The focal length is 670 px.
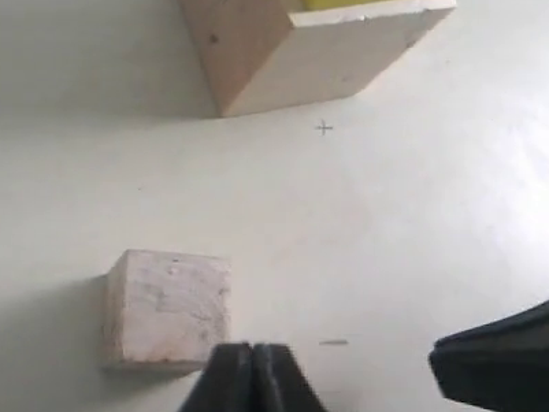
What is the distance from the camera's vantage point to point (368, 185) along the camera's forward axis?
13.14 inches

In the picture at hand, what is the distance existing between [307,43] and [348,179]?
88 mm

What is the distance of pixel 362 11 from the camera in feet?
0.849

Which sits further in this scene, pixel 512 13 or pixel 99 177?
pixel 512 13

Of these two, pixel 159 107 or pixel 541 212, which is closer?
pixel 159 107

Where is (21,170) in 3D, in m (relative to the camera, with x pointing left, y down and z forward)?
(0.101, -0.014, 0.267)

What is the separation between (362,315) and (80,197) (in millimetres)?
136

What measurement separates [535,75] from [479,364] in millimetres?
234

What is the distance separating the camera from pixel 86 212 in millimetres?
272

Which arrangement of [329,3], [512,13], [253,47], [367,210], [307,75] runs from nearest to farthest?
1. [329,3]
2. [253,47]
3. [307,75]
4. [367,210]
5. [512,13]

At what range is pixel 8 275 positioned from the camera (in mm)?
252

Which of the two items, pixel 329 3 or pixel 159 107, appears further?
pixel 159 107

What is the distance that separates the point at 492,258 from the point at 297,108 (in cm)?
12.6

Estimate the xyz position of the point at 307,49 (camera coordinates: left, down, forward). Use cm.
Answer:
(-1.3, -6.2, 26.8)

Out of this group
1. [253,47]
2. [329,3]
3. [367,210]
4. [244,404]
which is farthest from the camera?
[367,210]

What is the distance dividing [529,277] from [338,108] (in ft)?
0.435

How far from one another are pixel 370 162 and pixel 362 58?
6.0cm

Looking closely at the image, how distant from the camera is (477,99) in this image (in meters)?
0.383

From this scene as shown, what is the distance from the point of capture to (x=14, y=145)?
269mm

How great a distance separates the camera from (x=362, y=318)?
0.309 m

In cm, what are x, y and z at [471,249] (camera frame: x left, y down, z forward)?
(-10.0, 2.2, 34.7)

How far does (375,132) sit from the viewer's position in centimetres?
34.6

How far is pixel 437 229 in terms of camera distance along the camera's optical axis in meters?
0.342
